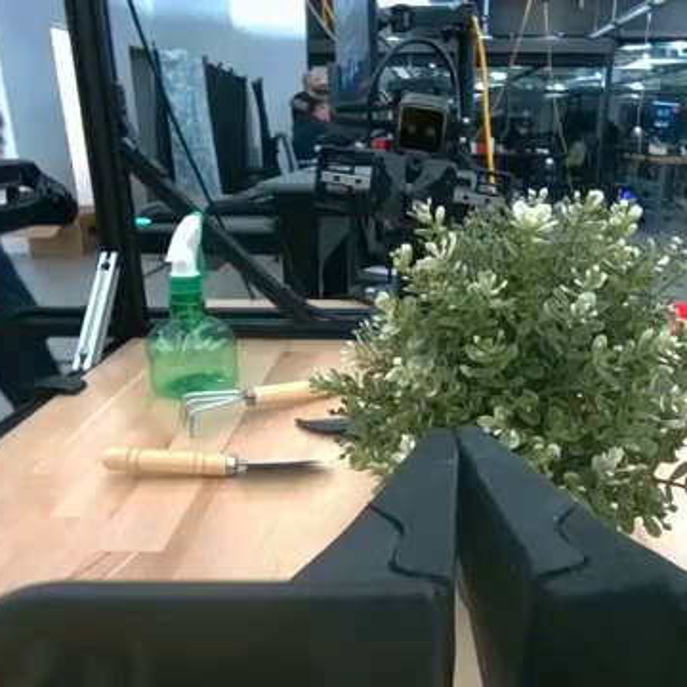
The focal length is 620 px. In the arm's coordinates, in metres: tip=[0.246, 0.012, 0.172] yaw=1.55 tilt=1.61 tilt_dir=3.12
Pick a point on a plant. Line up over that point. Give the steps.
Plant: pixel (529, 342)
Where the gripper would land: below the picture
Gap right in the picture ≈ 0.041 m
Gap up in the picture ≈ 0.133 m
Picture right, in the arm's axes = (cos(yaw), sin(yaw)) = (cos(1.55), sin(1.55)) = (0.021, 1.000)
Picture up, in the arm's axes = (-sin(yaw), cos(yaw)) = (-1.000, 0.021)
Move = gap right · picture right + gap up · picture up = 0.041 · (0.021, 1.000) + 0.133 · (-1.000, 0.021) = (-0.132, 0.044) m
Goal = tip + move = (0.246, 0.012) + (-0.132, 0.044) = (0.114, 0.056) m
Distance to move = √((-0.132)² + 0.044²) = 0.139 m
Lined up to begin with (within 0.02 m)? 0.139 ≥ 0.02, so no
